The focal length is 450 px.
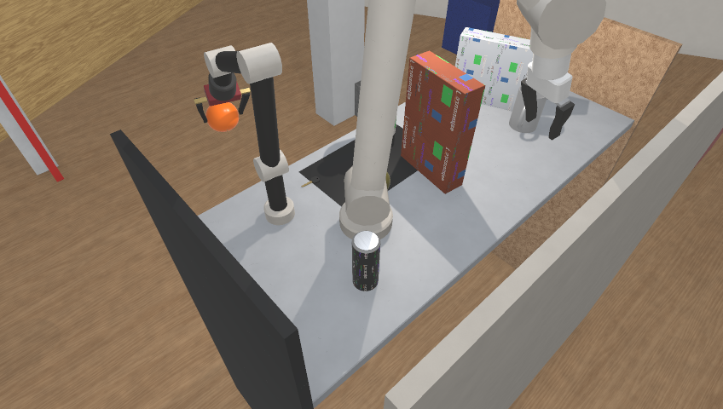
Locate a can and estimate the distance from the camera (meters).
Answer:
(366,260), 0.824 meters

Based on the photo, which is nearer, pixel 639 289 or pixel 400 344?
pixel 400 344

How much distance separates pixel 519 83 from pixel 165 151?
2.055 m

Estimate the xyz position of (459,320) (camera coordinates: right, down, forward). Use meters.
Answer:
(0.407, 0.481, 1.853)

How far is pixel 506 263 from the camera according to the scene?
2.053 m

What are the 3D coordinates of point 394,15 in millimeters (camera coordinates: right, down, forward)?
(47, -273, 649)

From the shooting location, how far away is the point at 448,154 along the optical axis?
1018mm

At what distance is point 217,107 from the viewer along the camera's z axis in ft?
3.764

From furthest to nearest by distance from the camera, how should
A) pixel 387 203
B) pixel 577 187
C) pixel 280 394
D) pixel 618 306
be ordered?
pixel 618 306 > pixel 577 187 > pixel 387 203 > pixel 280 394

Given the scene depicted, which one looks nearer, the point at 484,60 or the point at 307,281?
the point at 307,281

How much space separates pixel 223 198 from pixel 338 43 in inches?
40.33

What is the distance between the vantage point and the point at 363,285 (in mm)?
886

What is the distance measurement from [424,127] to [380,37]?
1.312 ft

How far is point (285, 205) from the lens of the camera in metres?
1.007

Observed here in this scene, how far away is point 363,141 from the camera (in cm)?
82.3

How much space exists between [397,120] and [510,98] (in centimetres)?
33.7

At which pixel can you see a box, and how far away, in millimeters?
(440, 119), 989 millimeters

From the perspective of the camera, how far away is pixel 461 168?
106.4cm

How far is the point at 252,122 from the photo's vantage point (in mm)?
2785
